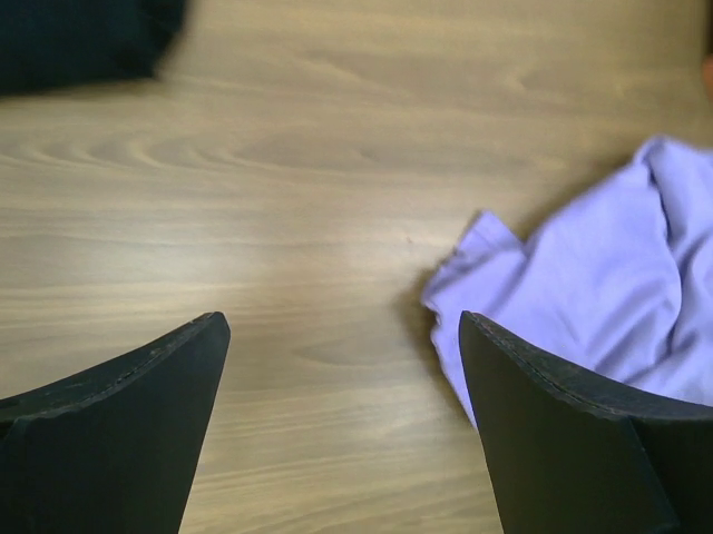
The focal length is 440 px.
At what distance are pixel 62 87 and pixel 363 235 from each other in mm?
217

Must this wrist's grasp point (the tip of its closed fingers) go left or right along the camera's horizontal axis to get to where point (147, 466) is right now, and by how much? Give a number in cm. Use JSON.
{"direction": "left", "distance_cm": 4.1}

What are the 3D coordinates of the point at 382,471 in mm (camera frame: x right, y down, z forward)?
(18, 151, 330)

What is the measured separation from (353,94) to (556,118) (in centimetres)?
18.1

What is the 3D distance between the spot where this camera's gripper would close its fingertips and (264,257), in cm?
17.6

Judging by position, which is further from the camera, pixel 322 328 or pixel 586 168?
pixel 586 168

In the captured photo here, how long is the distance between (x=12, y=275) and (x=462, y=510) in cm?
36.4

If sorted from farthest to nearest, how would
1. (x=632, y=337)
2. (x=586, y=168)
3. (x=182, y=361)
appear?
1. (x=586, y=168)
2. (x=632, y=337)
3. (x=182, y=361)

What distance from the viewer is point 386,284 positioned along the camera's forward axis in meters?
0.334

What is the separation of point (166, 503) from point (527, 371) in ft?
0.295

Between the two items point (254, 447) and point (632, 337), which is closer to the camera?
point (254, 447)

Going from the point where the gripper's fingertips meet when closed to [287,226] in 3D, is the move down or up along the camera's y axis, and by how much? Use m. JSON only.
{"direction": "up", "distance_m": 0.050}

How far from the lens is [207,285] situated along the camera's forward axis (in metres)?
0.302

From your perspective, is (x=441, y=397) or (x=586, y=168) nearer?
(x=441, y=397)

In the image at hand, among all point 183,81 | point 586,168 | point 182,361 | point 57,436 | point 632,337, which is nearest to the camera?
point 57,436

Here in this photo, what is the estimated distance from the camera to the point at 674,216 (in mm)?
347

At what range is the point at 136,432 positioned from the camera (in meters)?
0.090

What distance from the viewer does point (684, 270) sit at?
1.133ft

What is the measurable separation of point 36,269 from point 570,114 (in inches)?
16.91

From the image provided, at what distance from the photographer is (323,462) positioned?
0.319m

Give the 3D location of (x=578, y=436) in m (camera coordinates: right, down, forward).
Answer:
(0.036, 0.027, 0.071)

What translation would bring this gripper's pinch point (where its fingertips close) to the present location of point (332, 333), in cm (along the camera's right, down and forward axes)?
(-1.4, 2.8, 17.4)

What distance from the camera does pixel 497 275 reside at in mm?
329

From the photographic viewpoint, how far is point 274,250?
0.314 meters

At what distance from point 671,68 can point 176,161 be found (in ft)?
1.482

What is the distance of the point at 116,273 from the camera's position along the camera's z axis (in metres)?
0.288

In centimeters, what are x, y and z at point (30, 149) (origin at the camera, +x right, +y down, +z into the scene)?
(-21.2, -8.0, 27.7)
